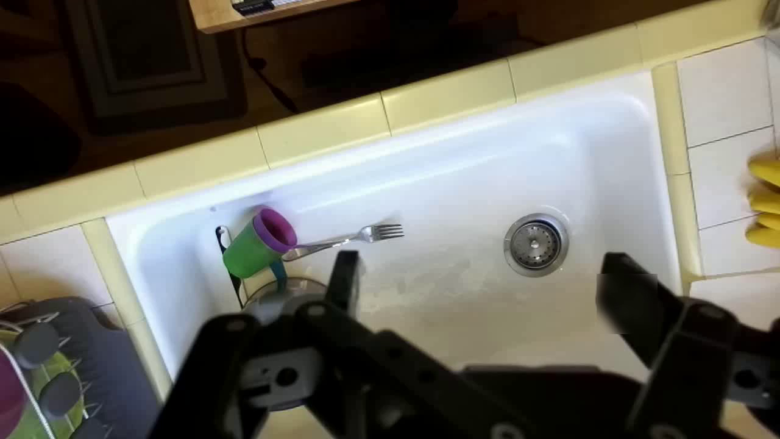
For a two-finger grasp, how wide is the green cup, in inches? A rough figure will do.
3 inches

Work out how long the green cup is. [inches] A rough figure will do.
5 inches

distance from camera to the green cup, in inches? A rough figure will do.
26 inches

